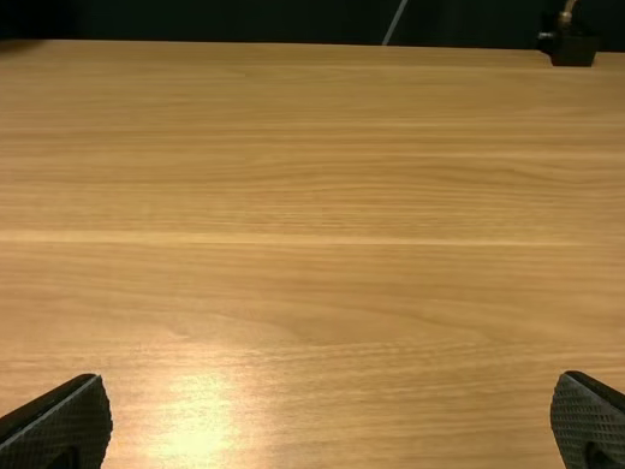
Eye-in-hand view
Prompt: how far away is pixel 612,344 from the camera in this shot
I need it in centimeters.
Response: 25.0 cm

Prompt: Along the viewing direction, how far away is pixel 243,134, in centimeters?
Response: 41.5 cm

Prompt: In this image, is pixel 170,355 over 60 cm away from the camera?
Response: No

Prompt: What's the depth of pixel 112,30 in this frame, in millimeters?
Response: 590 mm

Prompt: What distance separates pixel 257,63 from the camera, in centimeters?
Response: 53.2 cm

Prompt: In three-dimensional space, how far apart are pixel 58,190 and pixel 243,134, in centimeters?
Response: 15.3 cm

